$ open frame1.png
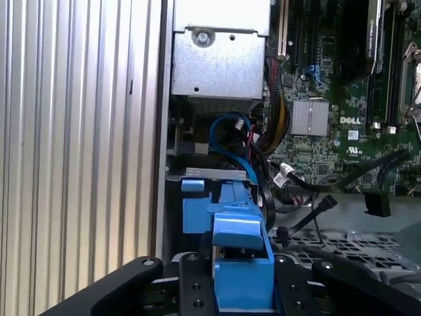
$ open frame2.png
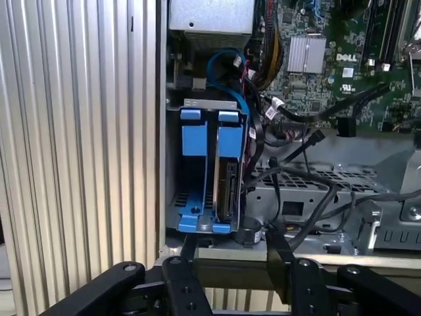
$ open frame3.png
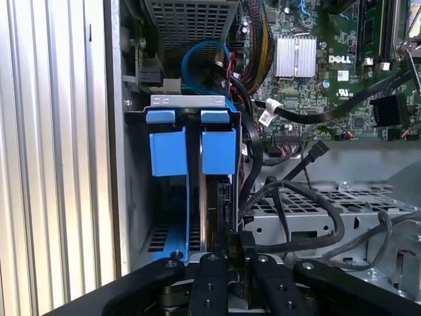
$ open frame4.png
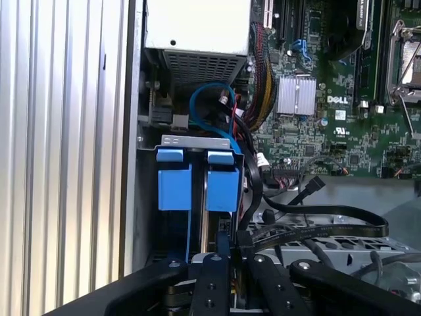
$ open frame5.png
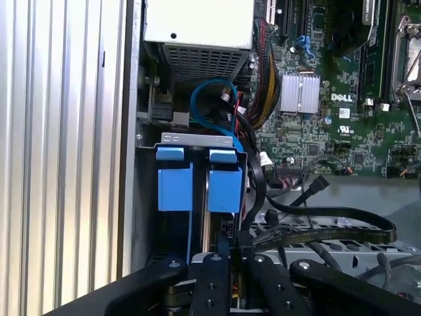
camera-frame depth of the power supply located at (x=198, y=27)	0.147 m
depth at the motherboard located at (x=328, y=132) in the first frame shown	0.324 m
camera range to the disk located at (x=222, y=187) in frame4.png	0.169 m
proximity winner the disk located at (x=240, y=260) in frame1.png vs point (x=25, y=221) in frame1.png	The disk located at (x=240, y=260) in frame1.png
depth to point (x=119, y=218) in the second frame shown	0.410 m
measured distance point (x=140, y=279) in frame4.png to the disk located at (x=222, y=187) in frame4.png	0.084 m
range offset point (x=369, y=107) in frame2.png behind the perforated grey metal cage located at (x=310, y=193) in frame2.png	0.052 m
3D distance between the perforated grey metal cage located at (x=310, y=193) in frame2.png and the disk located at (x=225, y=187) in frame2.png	0.115 m
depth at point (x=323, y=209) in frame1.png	0.303 m
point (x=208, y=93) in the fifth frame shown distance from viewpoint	0.234 m
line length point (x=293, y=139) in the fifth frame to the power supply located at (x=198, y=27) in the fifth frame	0.194 m
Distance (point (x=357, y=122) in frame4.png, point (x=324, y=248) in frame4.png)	0.165 m
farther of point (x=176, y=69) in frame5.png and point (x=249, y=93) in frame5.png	Point (x=249, y=93) in frame5.png
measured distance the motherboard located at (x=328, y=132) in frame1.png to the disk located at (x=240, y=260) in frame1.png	0.270 m
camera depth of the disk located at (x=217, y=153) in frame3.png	0.158 m
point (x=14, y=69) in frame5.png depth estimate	0.293 m
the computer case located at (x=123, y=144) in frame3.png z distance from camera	0.143 m
